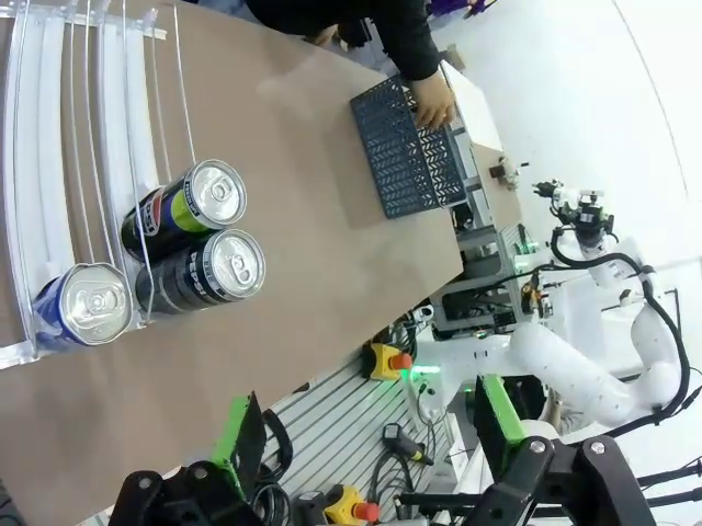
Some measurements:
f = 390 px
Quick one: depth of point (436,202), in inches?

The distance from the camera to point (436,202) is 31.2 inches.

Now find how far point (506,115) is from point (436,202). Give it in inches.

Measured in 3D, the distance from point (436,202) to point (506,115) is 159.5 inches.

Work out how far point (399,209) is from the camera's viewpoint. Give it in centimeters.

From where the picture was taken, point (399,209) is about 81.1 centimeters away.

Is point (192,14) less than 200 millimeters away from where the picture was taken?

No

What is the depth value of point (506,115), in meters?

Relative to the camera, point (506,115) sits at a depth of 4.091 meters.

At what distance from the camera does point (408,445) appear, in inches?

From the viewpoint of this photo, point (408,445) is 36.7 inches away.

